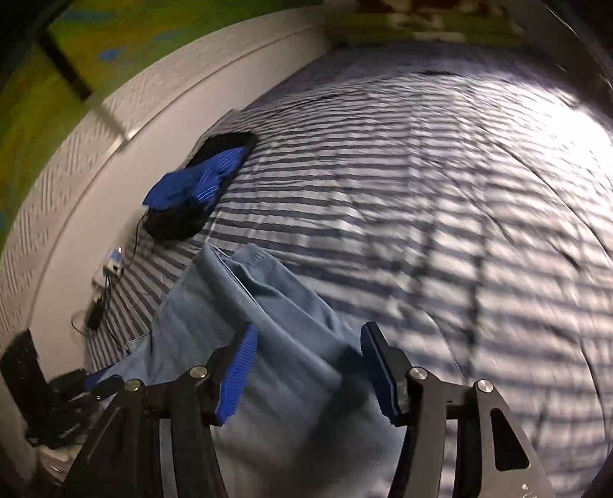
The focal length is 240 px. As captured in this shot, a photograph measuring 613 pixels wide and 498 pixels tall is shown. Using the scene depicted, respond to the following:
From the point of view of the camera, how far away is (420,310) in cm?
14.6

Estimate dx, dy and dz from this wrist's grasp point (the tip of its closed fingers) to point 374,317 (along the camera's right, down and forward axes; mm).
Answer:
(46, 3, 26)

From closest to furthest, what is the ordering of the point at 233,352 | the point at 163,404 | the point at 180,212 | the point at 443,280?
1. the point at 163,404
2. the point at 233,352
3. the point at 443,280
4. the point at 180,212

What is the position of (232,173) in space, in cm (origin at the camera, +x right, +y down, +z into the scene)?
(-11.9, -14.1, 34.3)

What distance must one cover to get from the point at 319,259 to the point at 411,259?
3.07 inches

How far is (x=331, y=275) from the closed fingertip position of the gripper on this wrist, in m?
0.07

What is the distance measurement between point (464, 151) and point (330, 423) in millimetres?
289

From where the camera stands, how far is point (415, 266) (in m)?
0.16

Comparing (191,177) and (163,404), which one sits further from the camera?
(191,177)

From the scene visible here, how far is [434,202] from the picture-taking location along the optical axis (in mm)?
184

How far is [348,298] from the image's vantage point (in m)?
0.17

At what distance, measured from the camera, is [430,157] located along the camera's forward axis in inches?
8.37

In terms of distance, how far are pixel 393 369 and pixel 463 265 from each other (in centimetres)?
10.9

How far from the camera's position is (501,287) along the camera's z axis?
122 mm

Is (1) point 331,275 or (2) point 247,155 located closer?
(1) point 331,275

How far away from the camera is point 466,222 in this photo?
159 millimetres

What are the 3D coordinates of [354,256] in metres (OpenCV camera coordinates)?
(0.040, -0.005, 0.191)

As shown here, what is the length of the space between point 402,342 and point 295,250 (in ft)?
0.42

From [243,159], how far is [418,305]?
0.35 m

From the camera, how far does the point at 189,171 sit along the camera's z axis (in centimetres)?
35.2

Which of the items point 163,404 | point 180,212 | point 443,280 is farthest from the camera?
point 180,212

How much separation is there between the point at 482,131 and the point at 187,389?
0.36 metres

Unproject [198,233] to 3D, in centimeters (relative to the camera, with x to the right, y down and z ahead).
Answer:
(-16.0, -4.2, 32.0)

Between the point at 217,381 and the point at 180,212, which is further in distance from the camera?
the point at 180,212

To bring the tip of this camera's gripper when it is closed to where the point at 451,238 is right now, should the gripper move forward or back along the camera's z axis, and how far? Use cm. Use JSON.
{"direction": "forward", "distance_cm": 3.1}

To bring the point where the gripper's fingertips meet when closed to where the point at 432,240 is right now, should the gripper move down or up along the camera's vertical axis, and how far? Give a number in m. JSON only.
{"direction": "up", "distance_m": 0.053}

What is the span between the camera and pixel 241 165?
1.199 ft
